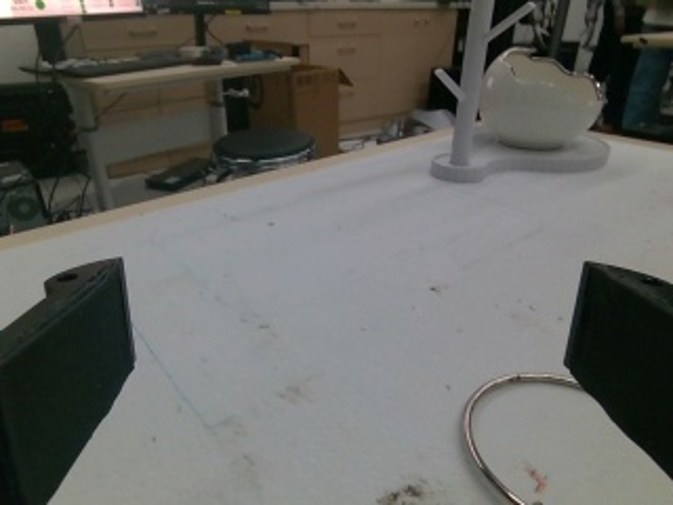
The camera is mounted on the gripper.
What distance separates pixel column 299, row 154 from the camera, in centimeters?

~131.3cm

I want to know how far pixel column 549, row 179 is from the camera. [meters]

~0.503m

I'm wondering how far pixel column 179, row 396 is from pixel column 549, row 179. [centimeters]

~44.2cm

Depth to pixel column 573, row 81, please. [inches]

~22.7in

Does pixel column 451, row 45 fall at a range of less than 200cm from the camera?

no

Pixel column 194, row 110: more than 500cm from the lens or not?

no

